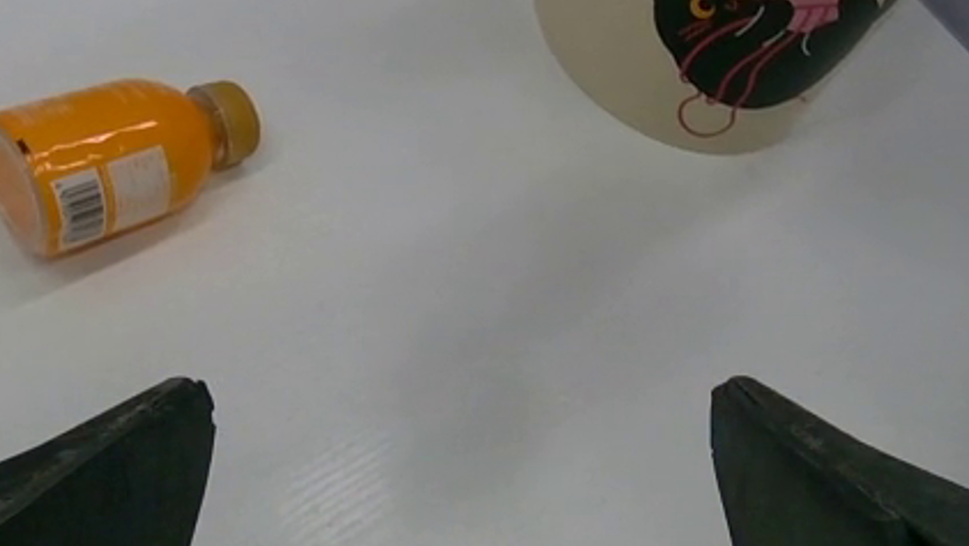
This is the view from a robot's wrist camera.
The left-right offset of the bottle at column 84, row 167 with respect to the end effector is 164 millimetres left.
Looking down the gripper's axis, the fingertips are behind the bottle at column 84, row 167 by 191 millimetres.
